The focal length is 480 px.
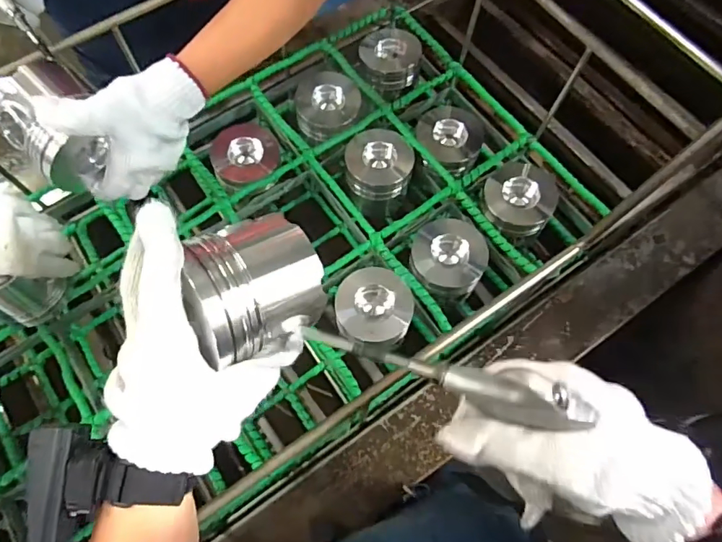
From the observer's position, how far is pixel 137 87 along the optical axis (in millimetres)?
440

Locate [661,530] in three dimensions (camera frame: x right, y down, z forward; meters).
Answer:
(0.158, 0.136, 0.259)

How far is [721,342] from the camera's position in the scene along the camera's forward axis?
2.421 feet

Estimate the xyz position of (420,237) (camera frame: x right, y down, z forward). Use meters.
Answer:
(0.075, -0.042, 0.607)

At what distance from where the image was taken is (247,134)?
656mm

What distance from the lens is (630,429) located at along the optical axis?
280mm

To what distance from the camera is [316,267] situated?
336 mm

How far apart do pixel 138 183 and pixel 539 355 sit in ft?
1.711

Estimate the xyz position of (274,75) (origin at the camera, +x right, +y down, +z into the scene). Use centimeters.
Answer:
(-13.4, -30.3, 74.0)

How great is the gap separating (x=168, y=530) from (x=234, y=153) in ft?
1.626

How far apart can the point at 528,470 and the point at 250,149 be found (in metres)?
0.546

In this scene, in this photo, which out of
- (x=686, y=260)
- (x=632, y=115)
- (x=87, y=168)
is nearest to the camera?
(x=87, y=168)

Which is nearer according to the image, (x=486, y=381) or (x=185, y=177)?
(x=486, y=381)

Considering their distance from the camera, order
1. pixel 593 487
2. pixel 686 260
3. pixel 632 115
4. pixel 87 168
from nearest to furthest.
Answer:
1. pixel 593 487
2. pixel 87 168
3. pixel 686 260
4. pixel 632 115

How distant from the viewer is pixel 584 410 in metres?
0.256

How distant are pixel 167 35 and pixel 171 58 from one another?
0.146 metres

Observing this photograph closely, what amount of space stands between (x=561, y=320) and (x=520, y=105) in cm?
40.2

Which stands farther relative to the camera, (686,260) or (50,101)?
(686,260)

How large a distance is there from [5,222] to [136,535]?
34.9 cm

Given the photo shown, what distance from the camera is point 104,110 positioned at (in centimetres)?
42.9

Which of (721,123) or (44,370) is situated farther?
(44,370)

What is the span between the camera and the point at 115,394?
30.8 centimetres

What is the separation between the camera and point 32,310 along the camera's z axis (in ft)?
1.804
